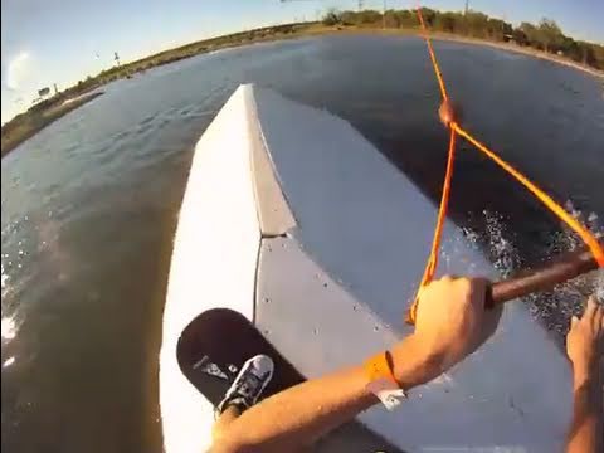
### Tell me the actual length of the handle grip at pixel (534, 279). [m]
0.37

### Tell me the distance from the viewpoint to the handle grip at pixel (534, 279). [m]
2.18

